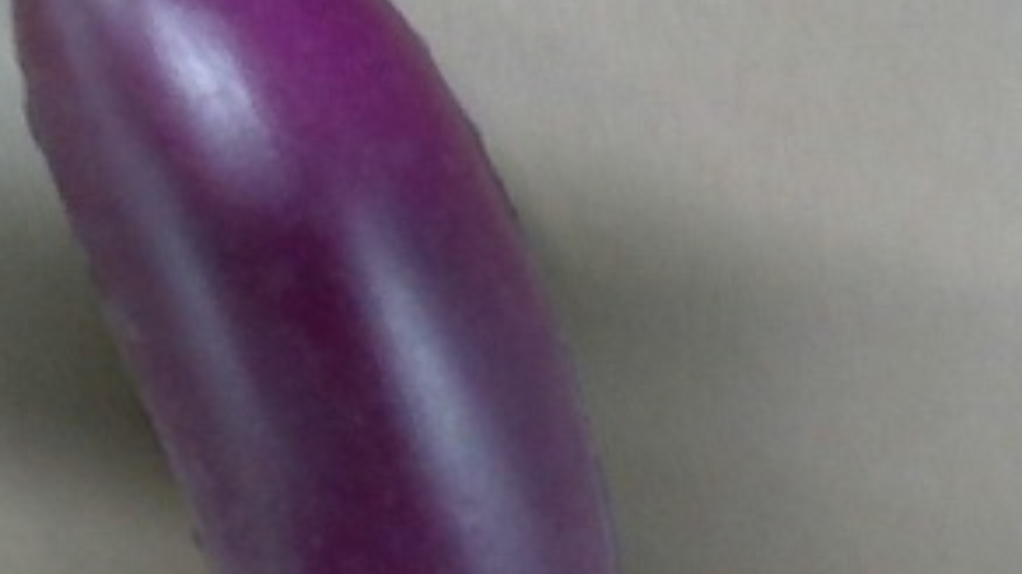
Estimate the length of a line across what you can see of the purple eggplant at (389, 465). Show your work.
Actual size: about 3.7 cm
Edges: (198, 522), (578, 411)
Size in the image = sqrt((578 - 198)^2 + (522 - 411)^2) = 396 px
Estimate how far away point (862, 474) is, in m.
0.171
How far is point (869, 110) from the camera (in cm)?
16.3
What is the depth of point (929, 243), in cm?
16.8
